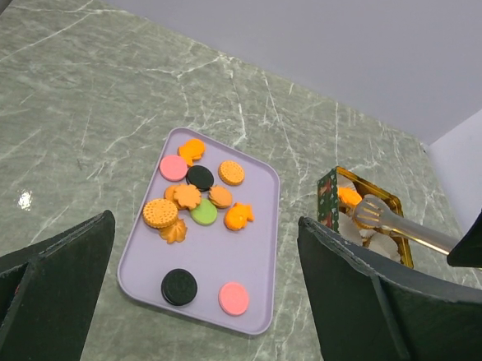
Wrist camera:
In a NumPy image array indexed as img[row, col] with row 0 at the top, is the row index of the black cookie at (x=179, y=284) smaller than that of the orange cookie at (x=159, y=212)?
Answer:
no
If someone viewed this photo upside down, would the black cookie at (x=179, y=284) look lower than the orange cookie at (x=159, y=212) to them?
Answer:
no
